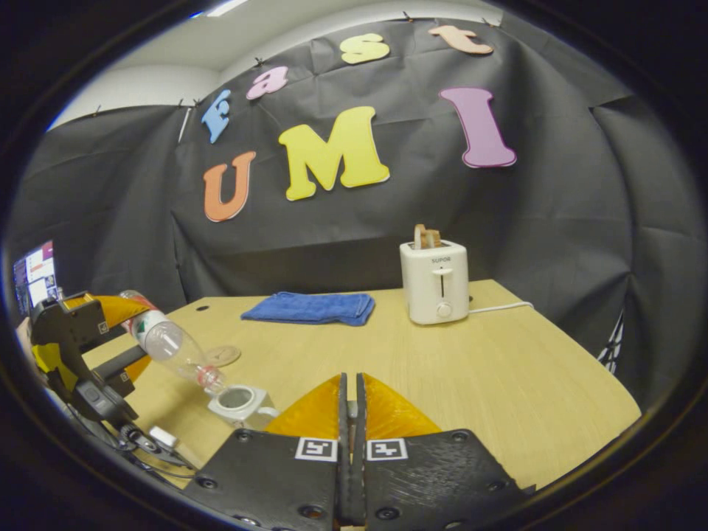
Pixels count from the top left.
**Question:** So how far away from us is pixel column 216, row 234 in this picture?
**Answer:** 101.6 cm

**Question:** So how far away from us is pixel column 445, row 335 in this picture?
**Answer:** 42.1 cm

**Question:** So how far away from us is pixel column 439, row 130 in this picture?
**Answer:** 60.6 cm

